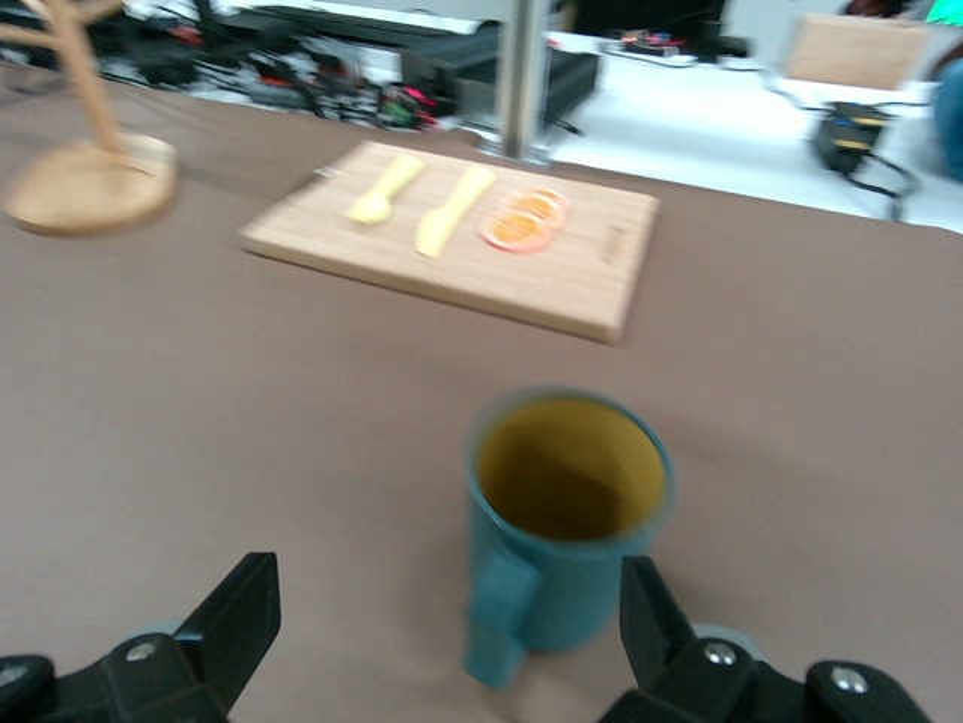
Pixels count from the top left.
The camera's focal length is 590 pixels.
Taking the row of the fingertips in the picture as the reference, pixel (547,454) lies above it.
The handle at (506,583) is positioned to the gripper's right.
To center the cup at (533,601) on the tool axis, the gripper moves 0.029 m to the right and 0.036 m down.
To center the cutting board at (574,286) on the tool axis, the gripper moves 0.080 m to the right and 0.100 m up.
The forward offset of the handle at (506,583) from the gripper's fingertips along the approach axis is 0.045 m.
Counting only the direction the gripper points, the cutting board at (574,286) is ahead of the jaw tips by 0.317 m.
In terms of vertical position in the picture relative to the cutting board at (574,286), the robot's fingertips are further down.
